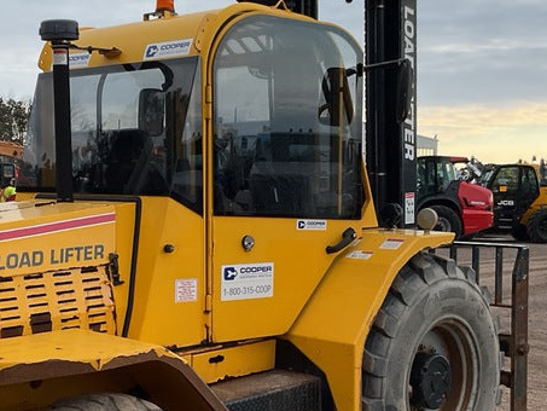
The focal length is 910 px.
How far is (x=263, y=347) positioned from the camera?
4.78m

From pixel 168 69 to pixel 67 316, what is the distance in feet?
4.11

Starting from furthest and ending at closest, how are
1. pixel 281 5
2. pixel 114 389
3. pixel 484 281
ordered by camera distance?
pixel 484 281
pixel 281 5
pixel 114 389

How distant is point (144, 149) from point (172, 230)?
44 cm

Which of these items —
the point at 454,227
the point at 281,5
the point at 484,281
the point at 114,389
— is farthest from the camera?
the point at 454,227

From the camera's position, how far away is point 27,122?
16.4ft

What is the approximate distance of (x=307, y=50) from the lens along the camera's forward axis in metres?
4.79

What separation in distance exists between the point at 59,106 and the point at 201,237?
35.4 inches

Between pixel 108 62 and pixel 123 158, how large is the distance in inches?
20.8

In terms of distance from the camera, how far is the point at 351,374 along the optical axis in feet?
15.2

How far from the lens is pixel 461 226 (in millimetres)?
22584

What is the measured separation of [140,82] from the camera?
4.33 m

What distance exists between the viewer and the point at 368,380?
4696 millimetres

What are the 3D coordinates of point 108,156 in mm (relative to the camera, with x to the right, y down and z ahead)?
(-807, -239, 4369)

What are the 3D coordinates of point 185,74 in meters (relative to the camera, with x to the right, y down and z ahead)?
(-0.41, -0.61, 4.21)

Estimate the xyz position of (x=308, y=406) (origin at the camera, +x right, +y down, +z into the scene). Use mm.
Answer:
(176, 1027, 4626)

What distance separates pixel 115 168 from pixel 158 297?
27.3 inches

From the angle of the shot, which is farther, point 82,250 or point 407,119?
point 407,119

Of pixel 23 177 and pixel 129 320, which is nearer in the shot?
pixel 129 320

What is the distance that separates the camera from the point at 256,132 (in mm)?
4514

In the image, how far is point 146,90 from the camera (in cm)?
430

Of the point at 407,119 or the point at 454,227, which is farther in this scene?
the point at 454,227

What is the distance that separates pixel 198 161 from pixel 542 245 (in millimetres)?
21253
